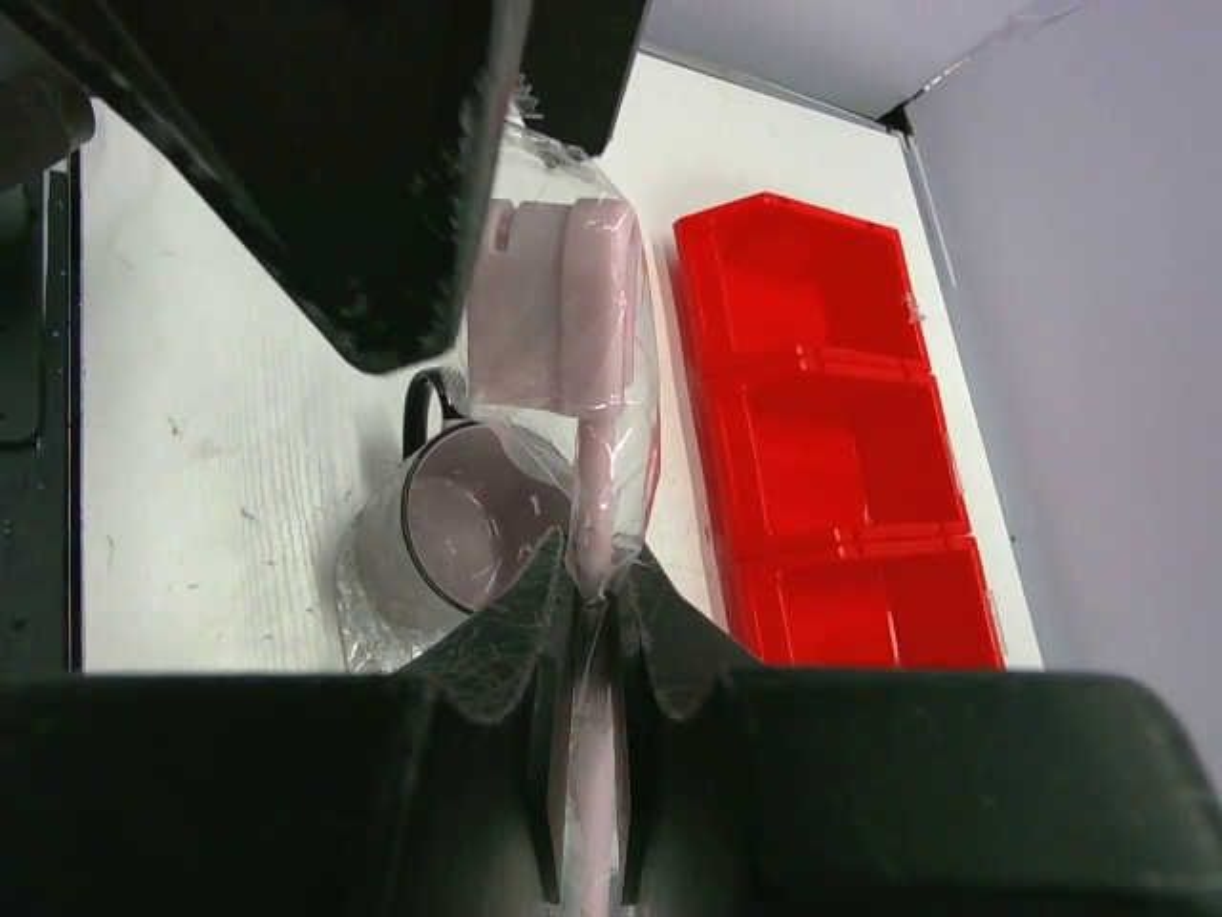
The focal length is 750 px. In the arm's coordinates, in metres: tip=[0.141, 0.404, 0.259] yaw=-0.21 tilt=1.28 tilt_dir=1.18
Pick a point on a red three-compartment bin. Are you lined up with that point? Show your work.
Red three-compartment bin: pixel (842, 530)
Where the gripper would land if it went straight down: (323, 658)
Error right in the picture ≈ 0.277 m
Error up in the picture ≈ 0.084 m
Picture right, in the arm's axes = (cos(yaw), sin(yaw)) = (cos(-0.21), sin(-0.21)) = (0.978, -0.208)
Picture up, in the arm's axes = (-sin(yaw), cos(yaw)) = (0.208, 0.978)
Move = error right · picture right + error up · picture up = 0.277 · (0.978, -0.208) + 0.084 · (0.208, 0.978) = (0.288, 0.025) m
New position = tip + move = (0.141, 0.404) + (0.288, 0.025) = (0.429, 0.429) m
Length of the move = √(0.288² + 0.025²) = 0.289 m
Lined up (within 0.02 m)? 0.289 ≥ 0.02, so no
